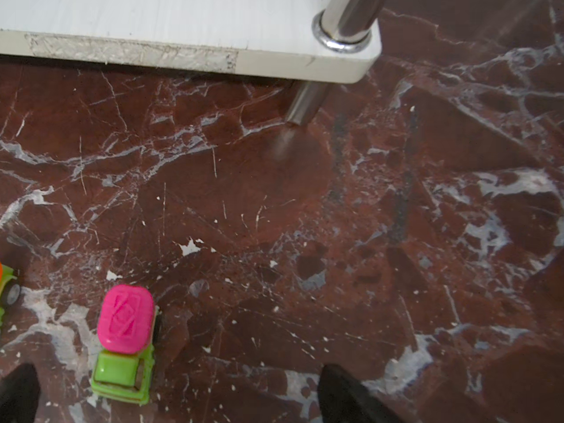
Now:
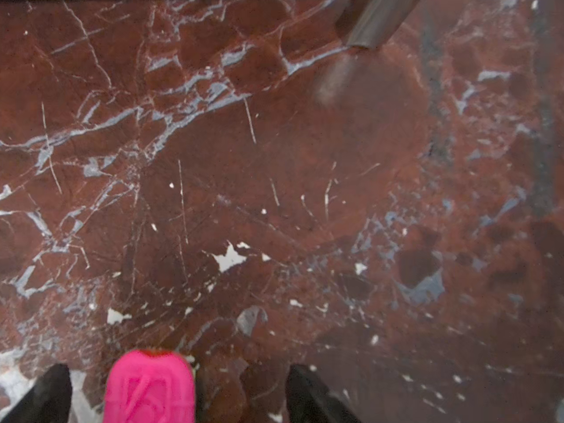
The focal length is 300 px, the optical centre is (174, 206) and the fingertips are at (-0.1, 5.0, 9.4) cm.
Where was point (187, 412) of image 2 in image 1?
[147, 317]
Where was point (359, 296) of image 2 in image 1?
[270, 281]
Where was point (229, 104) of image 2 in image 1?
[202, 150]
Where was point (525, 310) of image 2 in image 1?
[375, 302]
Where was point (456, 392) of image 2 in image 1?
[323, 346]
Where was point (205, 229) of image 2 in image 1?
[176, 228]
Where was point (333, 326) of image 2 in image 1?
[250, 297]
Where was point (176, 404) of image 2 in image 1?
[142, 311]
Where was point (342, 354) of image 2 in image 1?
[254, 315]
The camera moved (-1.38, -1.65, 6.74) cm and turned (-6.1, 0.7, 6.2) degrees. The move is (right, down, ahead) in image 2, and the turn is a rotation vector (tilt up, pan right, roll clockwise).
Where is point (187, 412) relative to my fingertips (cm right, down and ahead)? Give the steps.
Match in image 1: (147, 317)
Lens distortion: small
With the camera's turn undone = (147, 317) rotated by (6.1, -0.7, -6.2) degrees = (154, 284)
Parallax in y = 284 - 412 = -128 px
Pixels from centre = 284 - 206 = 78 px
Depth = (focal length × move down - pixels from centre × move ahead) / parallax = (300 × (-1.65) - 78 × 6.74) / (-128) = (-495 - 525.72) / (-128) = -1020.72 / (-128) = 8.0 cm
Right of the camera ≈ 0.3 cm
Down from the camera ≈ 5.1 cm
Offset = (right, down, depth) - fingertips = (0.3, 5.1, 8.0) - (-0.1, 5.0, 9.4) = (0.4, 0.1, -1.4) cm
Would the fingertips close on that exact spot? yes
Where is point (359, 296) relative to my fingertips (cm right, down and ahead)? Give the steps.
Match in image 1: (270, 281)
Lens distortion: small
With the camera's turn undone = (270, 281) rotated by (6.1, -0.7, -6.2) degrees = (270, 237)
Parallax in x = 270 - 359 = -89 px
Pixels from centre = 270 - 174 = 96 px
Depth = (focal length × move right - pixels from centre × move ahead) / parallax = (300 × (-1.38) - 96 × 6.74) / (-89) = (-414 - 647.04) / (-89) = -1061.04 / (-89) = 11.9 cm
Right of the camera ≈ 7.4 cm
Down from the camera ≈ 3.3 cm
Offset = (right, down, depth) - fingertips = (7.4, 3.3, 11.9) - (-0.1, 5.0, 9.4) = (7.5, -1.7, 2.5) cm
Would the fingertips close on that exact spot? no
